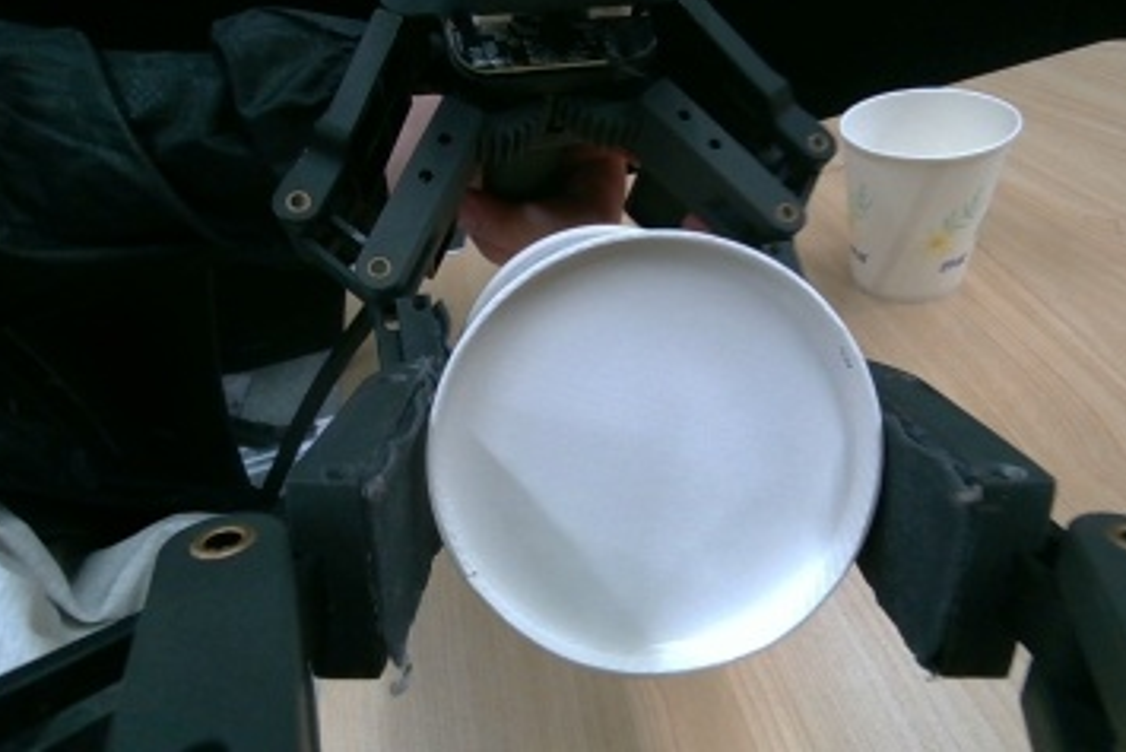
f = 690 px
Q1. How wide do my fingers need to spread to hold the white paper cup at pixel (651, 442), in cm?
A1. about 5.4 centimeters

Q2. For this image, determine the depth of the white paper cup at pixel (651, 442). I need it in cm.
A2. about 8.4 centimeters

